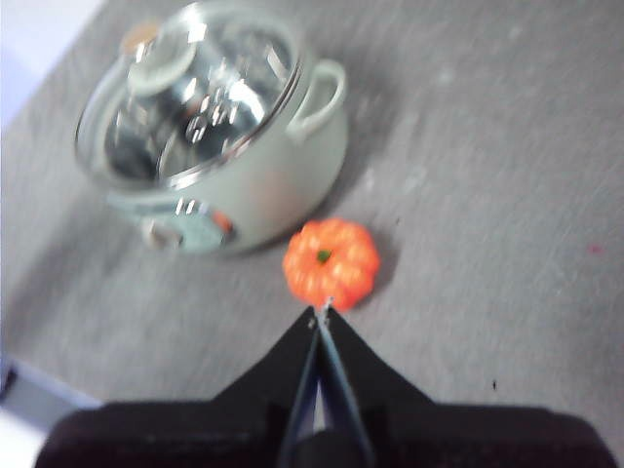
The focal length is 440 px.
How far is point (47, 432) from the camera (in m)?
0.443
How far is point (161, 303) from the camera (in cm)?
47.0
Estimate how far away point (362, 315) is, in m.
0.385
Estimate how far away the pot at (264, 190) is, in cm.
38.7
